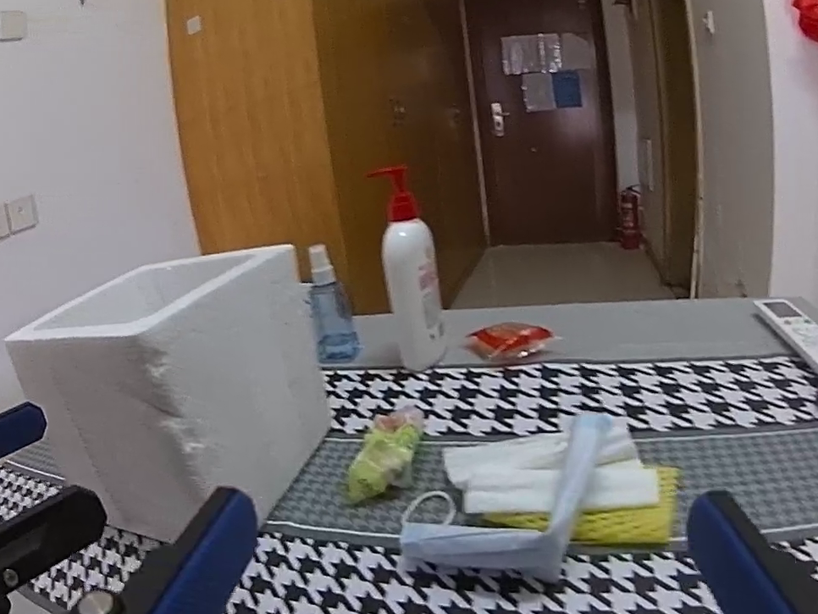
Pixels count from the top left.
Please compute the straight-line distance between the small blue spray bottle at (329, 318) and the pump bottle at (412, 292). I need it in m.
Approximately 0.119 m.
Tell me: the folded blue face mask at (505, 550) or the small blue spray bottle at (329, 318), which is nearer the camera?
The folded blue face mask is the nearer one.
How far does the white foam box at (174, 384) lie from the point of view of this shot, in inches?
Its depth is about 9.8 in.
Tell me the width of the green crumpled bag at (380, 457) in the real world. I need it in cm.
3.7 cm or so.
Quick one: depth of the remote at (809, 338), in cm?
I'd say 43.9 cm.
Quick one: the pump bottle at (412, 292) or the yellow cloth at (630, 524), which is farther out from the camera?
The pump bottle sits farther back.
